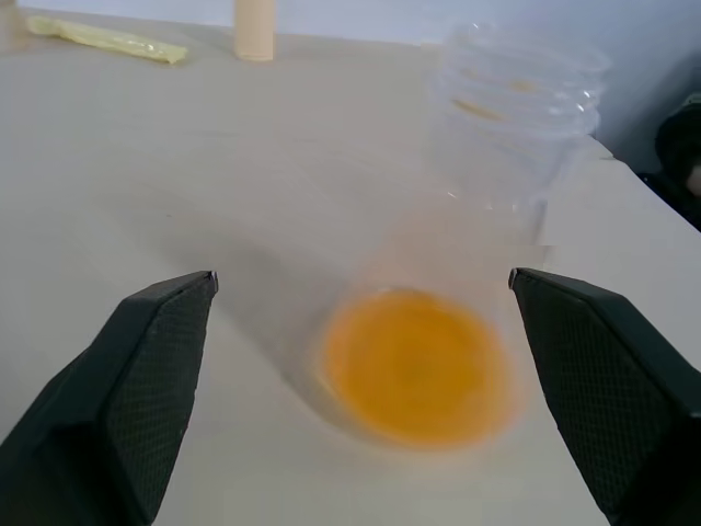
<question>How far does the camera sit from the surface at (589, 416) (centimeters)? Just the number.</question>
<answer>7.2</answer>
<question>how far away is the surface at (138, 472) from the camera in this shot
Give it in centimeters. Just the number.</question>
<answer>6.3</answer>
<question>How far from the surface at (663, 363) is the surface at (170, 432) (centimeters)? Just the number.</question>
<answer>7.7</answer>
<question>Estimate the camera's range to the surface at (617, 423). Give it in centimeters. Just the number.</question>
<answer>6.5</answer>
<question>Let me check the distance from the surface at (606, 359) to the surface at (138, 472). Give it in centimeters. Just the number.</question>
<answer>7.3</answer>
